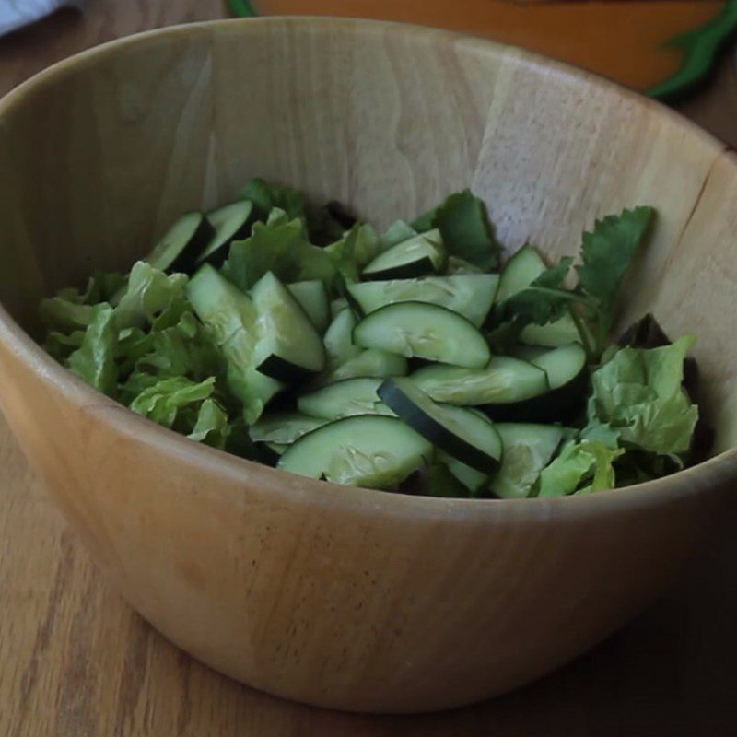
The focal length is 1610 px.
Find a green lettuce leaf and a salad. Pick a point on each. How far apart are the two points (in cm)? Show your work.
Green lettuce leaf: pixel (646, 398), depth ≈ 54.1 cm
Salad: pixel (391, 349), depth ≈ 56.3 cm
Gap in the image plane ≈ 8.7 cm
Depth gap = 56.3 − 54.1 = 2.2 cm
Total distance = √(gap in the image plane² + depth gap²) = √(8.7² + 2.2²) = 9.0 cm
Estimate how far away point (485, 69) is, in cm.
61.2
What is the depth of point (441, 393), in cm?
54.6
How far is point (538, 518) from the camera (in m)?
0.408
